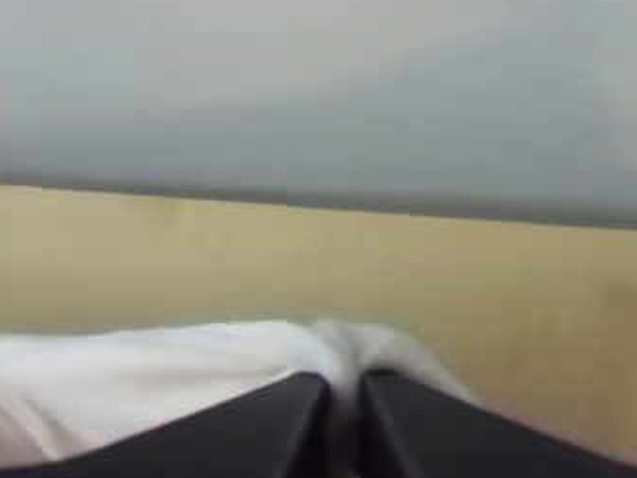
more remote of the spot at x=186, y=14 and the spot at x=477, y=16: spot at x=186, y=14
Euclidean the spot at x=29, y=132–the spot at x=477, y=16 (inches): 15
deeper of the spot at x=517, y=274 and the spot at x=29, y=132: spot at x=29, y=132
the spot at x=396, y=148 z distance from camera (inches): 16
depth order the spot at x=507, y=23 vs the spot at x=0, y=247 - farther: spot at x=0, y=247
